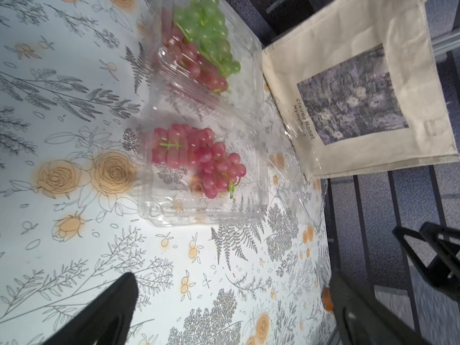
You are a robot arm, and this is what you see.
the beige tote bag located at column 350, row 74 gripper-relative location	22.4 cm to the right, 6.5 cm up, 34.2 cm forward
